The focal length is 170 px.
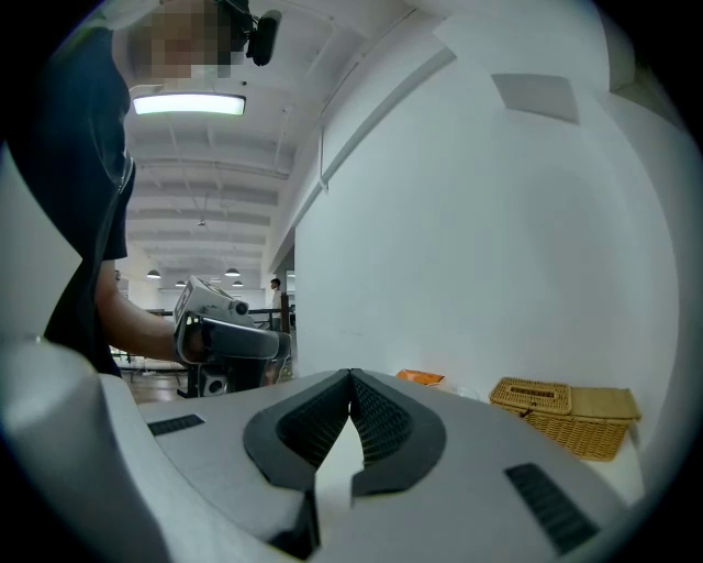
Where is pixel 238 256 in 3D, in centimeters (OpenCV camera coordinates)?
(-374.6, -83.2, 483.7)

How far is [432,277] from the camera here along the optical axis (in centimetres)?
54.3

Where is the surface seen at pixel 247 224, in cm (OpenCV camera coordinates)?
(-287.6, -157.2, 399.7)

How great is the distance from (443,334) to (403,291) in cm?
22.4

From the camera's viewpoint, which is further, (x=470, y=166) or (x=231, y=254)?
(x=231, y=254)

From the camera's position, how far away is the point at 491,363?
0.356 meters

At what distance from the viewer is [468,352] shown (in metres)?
0.419

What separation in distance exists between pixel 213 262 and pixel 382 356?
6133 mm

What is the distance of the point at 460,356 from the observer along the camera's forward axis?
1.433ft

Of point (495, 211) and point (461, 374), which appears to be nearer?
point (495, 211)

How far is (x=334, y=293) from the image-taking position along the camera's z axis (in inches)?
45.52

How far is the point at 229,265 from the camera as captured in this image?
4868 millimetres

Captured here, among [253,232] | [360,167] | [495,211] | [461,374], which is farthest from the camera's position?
[253,232]

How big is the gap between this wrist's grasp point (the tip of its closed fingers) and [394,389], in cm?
4.0

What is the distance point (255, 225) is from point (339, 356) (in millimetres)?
4493

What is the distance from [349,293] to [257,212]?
164.29 inches

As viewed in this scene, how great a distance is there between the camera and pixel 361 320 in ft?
2.874

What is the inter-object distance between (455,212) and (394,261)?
0.304 metres

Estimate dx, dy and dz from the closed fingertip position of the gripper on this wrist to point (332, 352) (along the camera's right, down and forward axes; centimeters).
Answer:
(-14.0, 47.0, 106.2)

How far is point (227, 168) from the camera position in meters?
2.129

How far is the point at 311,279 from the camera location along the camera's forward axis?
156.4cm

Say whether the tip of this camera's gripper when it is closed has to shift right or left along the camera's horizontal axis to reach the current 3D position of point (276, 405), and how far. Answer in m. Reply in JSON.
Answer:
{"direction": "left", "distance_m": 0.028}

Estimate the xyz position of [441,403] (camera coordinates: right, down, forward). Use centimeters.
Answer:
(4.4, 6.1, 6.6)

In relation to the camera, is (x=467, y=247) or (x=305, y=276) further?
(x=305, y=276)

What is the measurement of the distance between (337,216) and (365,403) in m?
1.194

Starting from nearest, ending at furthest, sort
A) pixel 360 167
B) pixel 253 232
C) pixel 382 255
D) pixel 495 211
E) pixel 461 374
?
1. pixel 495 211
2. pixel 461 374
3. pixel 382 255
4. pixel 360 167
5. pixel 253 232

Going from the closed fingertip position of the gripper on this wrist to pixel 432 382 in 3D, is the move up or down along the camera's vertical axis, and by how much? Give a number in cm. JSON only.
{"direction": "down", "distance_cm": 24.6}
